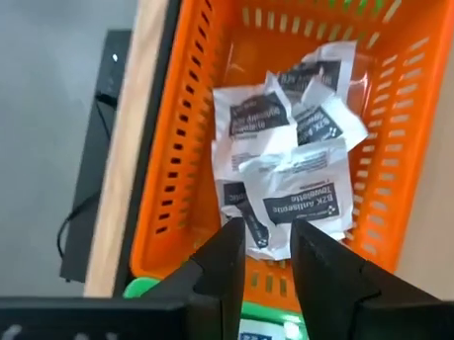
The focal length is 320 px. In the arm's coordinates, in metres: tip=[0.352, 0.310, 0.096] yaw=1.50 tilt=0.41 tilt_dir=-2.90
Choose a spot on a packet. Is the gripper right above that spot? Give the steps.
Packet: pixel (297, 181)
Where the gripper would land: (280, 221)
Offset right in the image ≈ 0.009 m
Offset up in the image ≈ 0.021 m
Image right, in the arm's axes = (cos(yaw), sin(yaw)) = (cos(1.50), sin(1.50)) = (0.071, 0.997)
Image up, in the arm's axes = (-sin(yaw), cos(yaw)) = (-0.997, 0.071)
Move = offset right × image right + offset up × image up = 0.009 × (0.071, 0.997) + 0.021 × (-0.997, 0.071) = (-0.020, 0.010) m
Goal = tip + move = (0.352, 0.310) + (-0.020, 0.010) = (0.332, 0.320) m
Length of the move = √((-0.020)² + 0.010²) = 0.022 m
Lined up (within 0.02 m)? 0.022 ≥ 0.02, so no
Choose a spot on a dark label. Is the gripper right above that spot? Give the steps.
Dark label: pixel (310, 206)
Where the gripper would land: (280, 221)
Offset right in the image ≈ 0.014 m
Offset up in the image ≈ 0.008 m
Image right, in the arm's axes = (cos(yaw), sin(yaw)) = (cos(1.50), sin(1.50)) = (0.071, 0.997)
Image up, in the arm's axes = (-sin(yaw), cos(yaw)) = (-0.997, 0.071)
Move = offset right × image right + offset up × image up = 0.014 × (0.071, 0.997) + 0.008 × (-0.997, 0.071) = (-0.007, 0.015) m
Goal = tip + move = (0.352, 0.310) + (-0.007, 0.015) = (0.345, 0.325) m
Length of the move = √((-0.007)² + 0.015²) = 0.017 m
Lined up (within 0.02 m)? 0.017 < 0.02, so yes
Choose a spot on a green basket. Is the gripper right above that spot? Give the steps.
Green basket: pixel (255, 311)
Where the gripper would land: (280, 221)
Offset right in the image ≈ -0.010 m
Offset up in the image ≈ -0.036 m
Image right, in the arm's axes = (cos(yaw), sin(yaw)) = (cos(1.50), sin(1.50)) = (0.071, 0.997)
Image up, in the arm's axes = (-sin(yaw), cos(yaw)) = (-0.997, 0.071)
Move = offset right × image right + offset up × image up = -0.010 × (0.071, 0.997) + (-0.036) × (-0.997, 0.071) = (0.035, -0.013) m
Goal = tip + move = (0.352, 0.310) + (0.035, -0.013) = (0.387, 0.297) m
Length of the move = √(0.035² + (-0.013)²) = 0.037 m
Lined up (within 0.02 m)? 0.037 ≥ 0.02, so no
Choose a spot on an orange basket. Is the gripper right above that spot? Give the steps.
Orange basket: pixel (241, 38)
Where the gripper would land: (280, 221)
Offset right in the image ≈ -0.021 m
Offset up in the image ≈ 0.104 m
Image right, in the arm's axes = (cos(yaw), sin(yaw)) = (cos(1.50), sin(1.50)) = (0.071, 0.997)
Image up, in the arm's axes = (-sin(yaw), cos(yaw)) = (-0.997, 0.071)
Move = offset right × image right + offset up × image up = -0.021 × (0.071, 0.997) + 0.104 × (-0.997, 0.071) = (-0.105, -0.014) m
Goal = tip + move = (0.352, 0.310) + (-0.105, -0.014) = (0.247, 0.296) m
Length of the move = √((-0.105)² + (-0.014)²) = 0.106 m
Lined up (within 0.02 m)? 0.106 ≥ 0.02, so no
